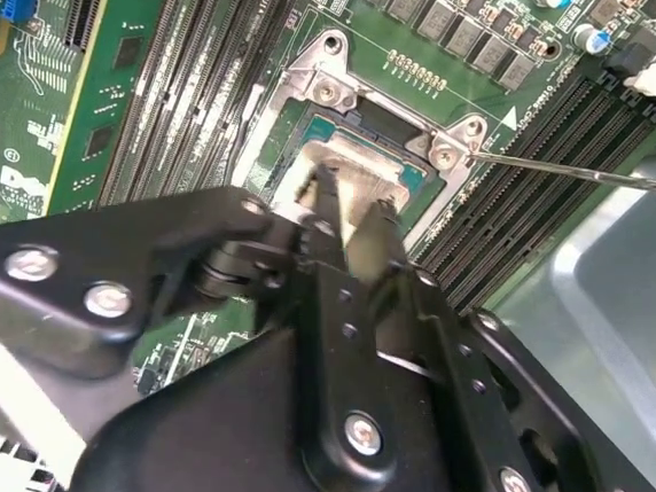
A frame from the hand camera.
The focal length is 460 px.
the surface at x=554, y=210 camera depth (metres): 0.18
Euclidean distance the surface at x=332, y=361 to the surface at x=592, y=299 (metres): 0.14
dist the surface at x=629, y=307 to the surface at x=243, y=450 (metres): 0.15
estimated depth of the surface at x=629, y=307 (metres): 0.15
